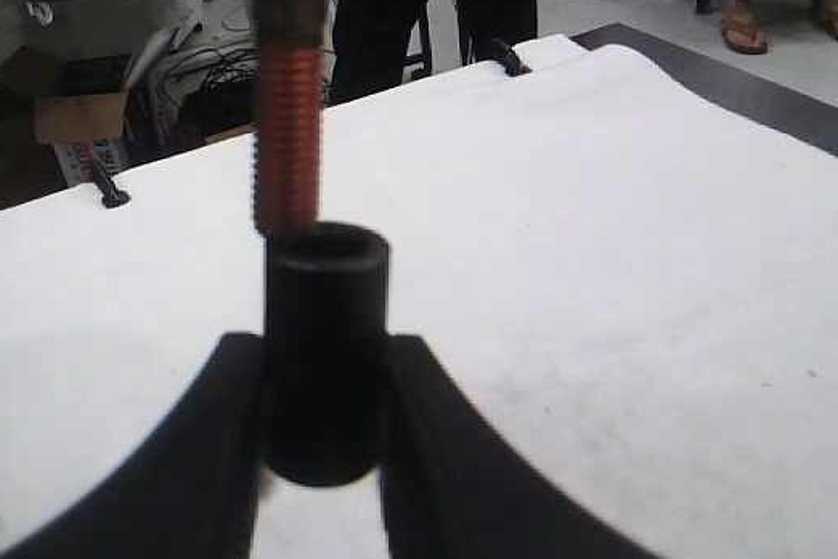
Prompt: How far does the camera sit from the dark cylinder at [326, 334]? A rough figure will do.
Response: roughly 4 in

